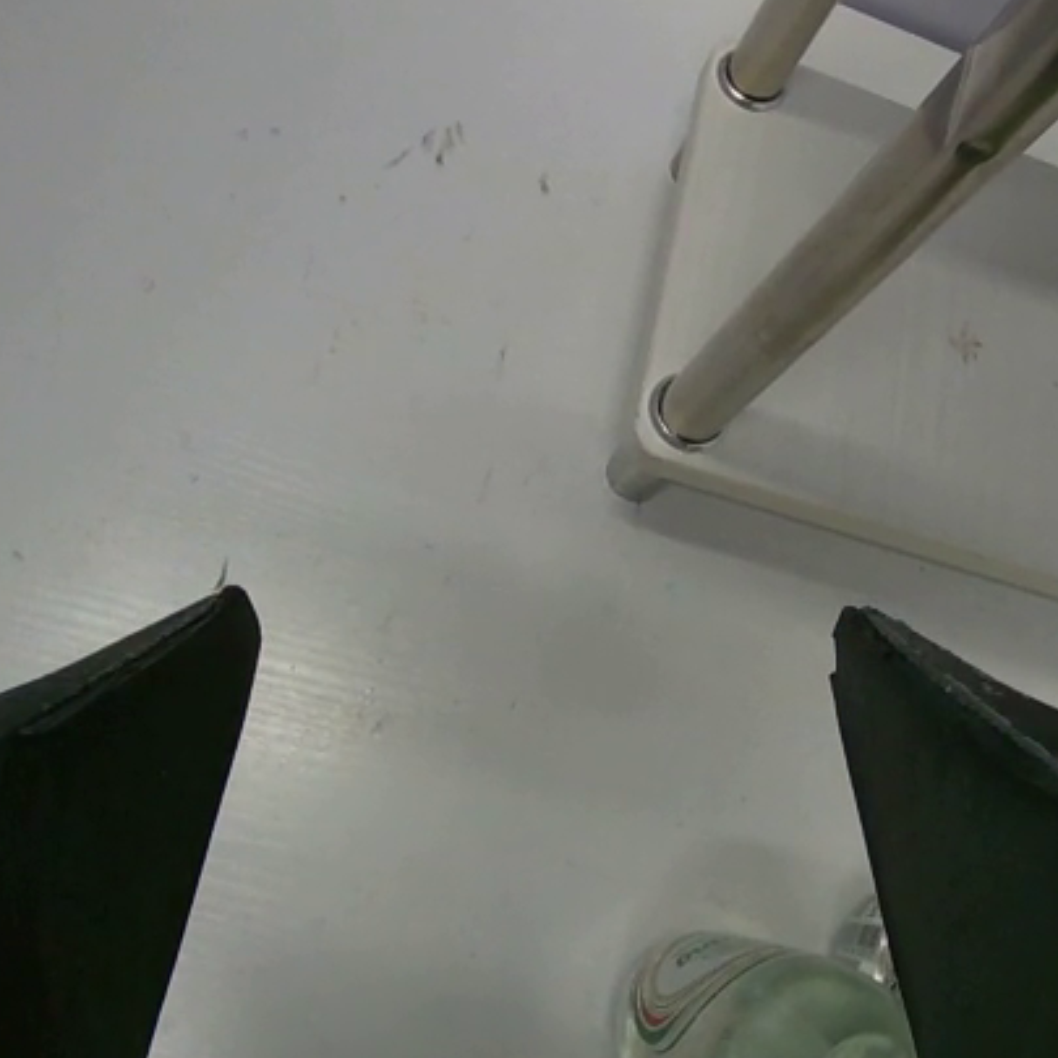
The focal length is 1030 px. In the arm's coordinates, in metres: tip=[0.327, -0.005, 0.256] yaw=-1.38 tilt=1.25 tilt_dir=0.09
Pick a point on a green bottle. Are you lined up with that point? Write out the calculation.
Green bottle: pixel (737, 1030)
Going straight down, the gripper lands at: (379, 775)
Gap right in the picture ≈ 0.091 m
Gap up in the picture ≈ -0.073 m
Picture right, in the arm's axes = (cos(yaw), sin(yaw)) = (cos(-1.38), sin(-1.38)) = (0.190, -0.982)
Picture up, in the arm's axes = (-sin(yaw), cos(yaw)) = (0.982, 0.190)
Move = gap right * picture right + gap up * picture up = 0.091 * (0.190, -0.982) + (-0.073) * (0.982, 0.190) = (-0.054, -0.103) m
Target = tip + move = (0.327, -0.005) + (-0.054, -0.103) = (0.273, -0.108) m
Length of the move = sqrt((-0.054)^2 + (-0.103)^2) = 0.116 m
Lined up (within 0.02 m)? 0.116 >= 0.02, so no
